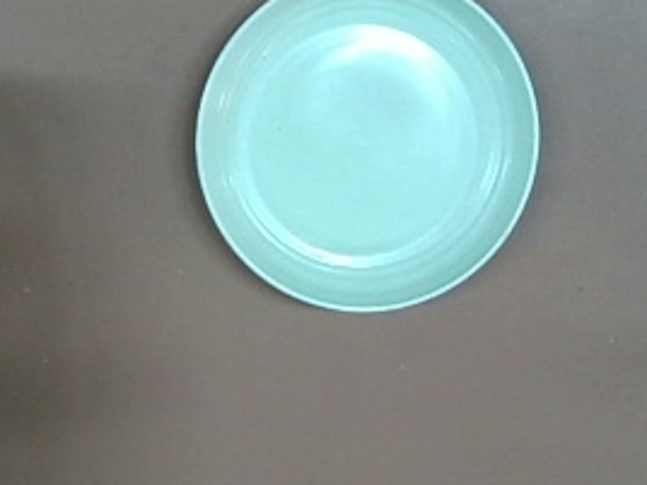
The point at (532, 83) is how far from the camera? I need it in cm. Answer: 57.5
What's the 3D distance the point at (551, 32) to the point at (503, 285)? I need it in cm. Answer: 15.7
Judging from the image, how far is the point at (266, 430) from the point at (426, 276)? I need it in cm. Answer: 14.1
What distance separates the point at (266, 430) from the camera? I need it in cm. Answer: 59.3
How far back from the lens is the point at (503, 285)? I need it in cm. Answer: 59.6
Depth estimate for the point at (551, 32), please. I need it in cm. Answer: 57.0
